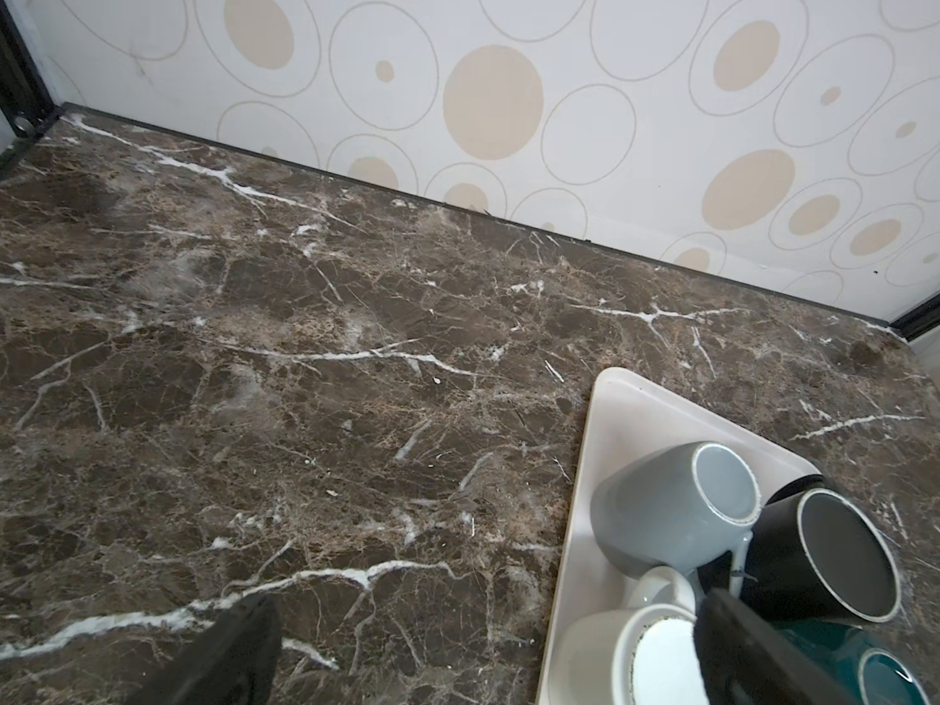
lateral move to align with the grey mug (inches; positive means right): +4.9
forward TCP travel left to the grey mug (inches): 5.9
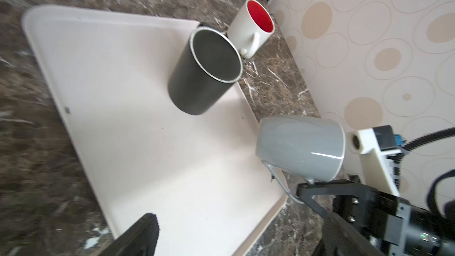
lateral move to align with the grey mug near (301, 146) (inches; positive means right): +3.0
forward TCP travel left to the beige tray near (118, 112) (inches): 5.6
